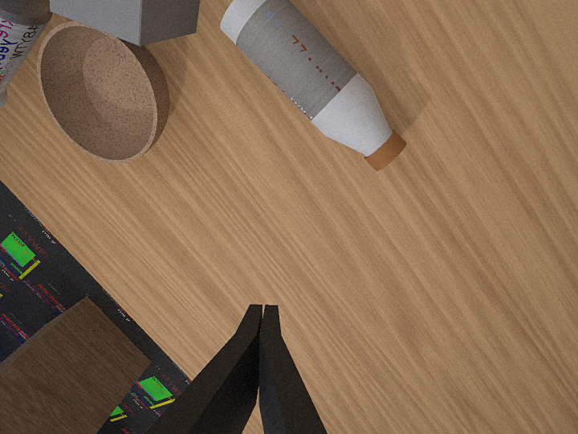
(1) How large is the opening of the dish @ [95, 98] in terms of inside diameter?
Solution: about 11 centimeters
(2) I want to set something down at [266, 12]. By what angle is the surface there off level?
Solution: about 34°
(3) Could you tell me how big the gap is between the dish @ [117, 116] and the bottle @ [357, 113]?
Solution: about 7 centimeters
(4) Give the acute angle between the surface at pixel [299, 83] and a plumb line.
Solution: about 82°
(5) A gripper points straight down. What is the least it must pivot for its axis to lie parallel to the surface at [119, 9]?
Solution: about 90°
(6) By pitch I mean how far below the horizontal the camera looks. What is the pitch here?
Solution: about 55°
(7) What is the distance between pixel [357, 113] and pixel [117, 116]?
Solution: about 24 centimeters
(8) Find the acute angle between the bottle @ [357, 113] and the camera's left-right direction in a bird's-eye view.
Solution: about 41°
